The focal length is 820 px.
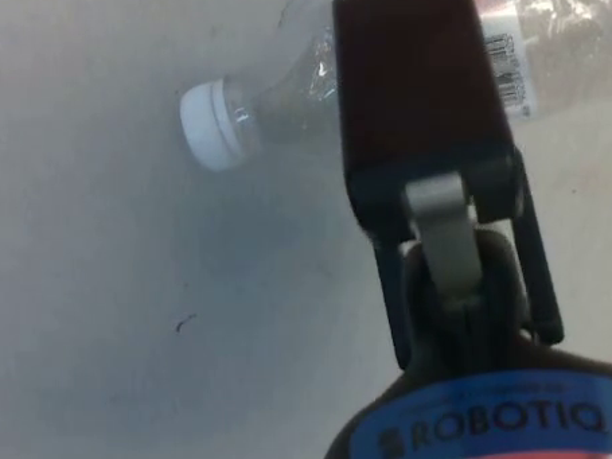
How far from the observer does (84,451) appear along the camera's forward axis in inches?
18.60

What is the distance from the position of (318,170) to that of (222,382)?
0.475ft

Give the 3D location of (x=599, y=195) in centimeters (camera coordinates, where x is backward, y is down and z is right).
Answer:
(-35.8, -1.5, 13.0)

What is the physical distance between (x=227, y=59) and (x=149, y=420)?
224 millimetres

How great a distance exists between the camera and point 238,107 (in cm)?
29.2

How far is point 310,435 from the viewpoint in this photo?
0.46 metres

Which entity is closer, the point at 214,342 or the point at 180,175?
the point at 180,175

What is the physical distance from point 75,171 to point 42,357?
0.12 m

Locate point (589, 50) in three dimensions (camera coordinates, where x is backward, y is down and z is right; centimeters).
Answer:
(-25.4, -5.6, 8.8)

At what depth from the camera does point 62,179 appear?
1.173 ft

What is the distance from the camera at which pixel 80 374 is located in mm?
433

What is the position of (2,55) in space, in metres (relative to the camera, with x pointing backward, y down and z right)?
(-0.323, -0.066, -0.116)

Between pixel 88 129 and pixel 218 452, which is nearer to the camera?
pixel 88 129

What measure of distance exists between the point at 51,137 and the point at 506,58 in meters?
0.19

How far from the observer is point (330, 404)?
445mm

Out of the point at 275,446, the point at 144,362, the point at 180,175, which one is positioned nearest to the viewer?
the point at 180,175

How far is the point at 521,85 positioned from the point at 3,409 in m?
0.33

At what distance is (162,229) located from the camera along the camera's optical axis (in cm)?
37.3

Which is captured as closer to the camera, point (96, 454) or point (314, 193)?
point (314, 193)

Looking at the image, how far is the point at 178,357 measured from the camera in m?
0.42

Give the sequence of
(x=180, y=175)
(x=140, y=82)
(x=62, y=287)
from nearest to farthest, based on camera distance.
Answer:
(x=140, y=82)
(x=180, y=175)
(x=62, y=287)

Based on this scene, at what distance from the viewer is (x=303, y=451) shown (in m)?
0.47

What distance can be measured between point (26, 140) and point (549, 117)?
0.21 metres
